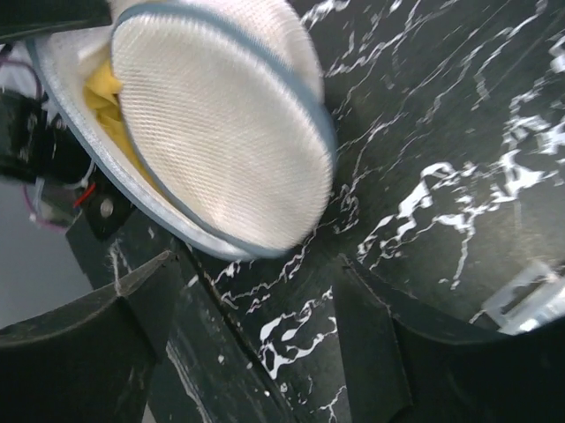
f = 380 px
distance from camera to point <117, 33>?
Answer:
19.2 centimetres
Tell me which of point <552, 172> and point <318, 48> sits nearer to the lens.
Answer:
Point <552, 172>
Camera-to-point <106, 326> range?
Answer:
8.1 centimetres
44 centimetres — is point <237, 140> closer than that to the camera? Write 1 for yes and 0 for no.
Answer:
1
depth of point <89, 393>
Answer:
7.3 centimetres
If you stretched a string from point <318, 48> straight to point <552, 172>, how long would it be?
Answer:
21.1 centimetres
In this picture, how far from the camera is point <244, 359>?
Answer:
32.9 centimetres
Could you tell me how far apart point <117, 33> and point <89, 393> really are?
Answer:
18.0 centimetres
